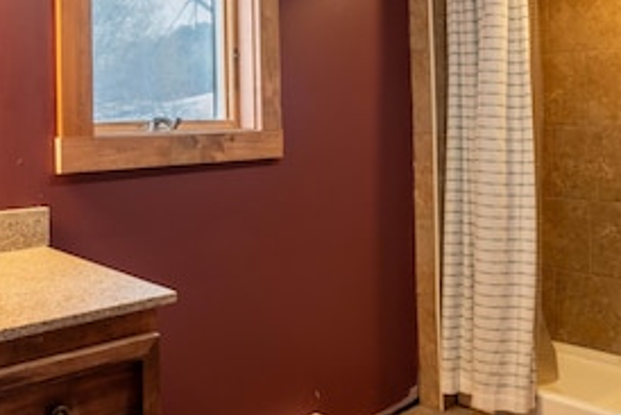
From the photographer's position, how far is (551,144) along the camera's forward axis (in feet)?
10.3

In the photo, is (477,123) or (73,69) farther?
(477,123)

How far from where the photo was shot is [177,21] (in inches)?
79.8

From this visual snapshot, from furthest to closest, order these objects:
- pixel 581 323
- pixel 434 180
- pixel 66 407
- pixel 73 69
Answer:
pixel 581 323 → pixel 434 180 → pixel 73 69 → pixel 66 407

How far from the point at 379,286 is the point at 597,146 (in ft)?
3.82

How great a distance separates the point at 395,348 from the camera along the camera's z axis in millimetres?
2738

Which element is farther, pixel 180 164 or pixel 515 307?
pixel 515 307

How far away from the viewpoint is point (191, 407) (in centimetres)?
205

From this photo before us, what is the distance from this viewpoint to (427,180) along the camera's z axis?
8.79 feet

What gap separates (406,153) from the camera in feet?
8.80

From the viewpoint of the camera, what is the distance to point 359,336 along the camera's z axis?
257cm

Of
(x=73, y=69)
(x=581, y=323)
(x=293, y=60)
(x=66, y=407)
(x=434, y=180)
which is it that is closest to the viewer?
(x=66, y=407)

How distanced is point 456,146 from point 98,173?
4.57 feet

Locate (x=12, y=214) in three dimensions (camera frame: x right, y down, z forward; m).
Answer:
(-0.70, 0.01, 1.60)

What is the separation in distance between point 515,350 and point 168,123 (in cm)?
146

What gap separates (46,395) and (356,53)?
1665mm

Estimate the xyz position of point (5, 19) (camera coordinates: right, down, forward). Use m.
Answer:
(-0.72, -0.44, 1.55)

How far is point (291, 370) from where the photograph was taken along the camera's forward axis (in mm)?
2335

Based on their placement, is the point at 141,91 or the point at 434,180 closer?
the point at 141,91

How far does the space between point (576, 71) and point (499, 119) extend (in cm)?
77

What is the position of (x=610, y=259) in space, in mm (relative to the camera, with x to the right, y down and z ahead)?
(1254, 199, 3027)

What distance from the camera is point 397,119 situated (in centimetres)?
263

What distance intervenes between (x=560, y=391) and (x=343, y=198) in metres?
1.12
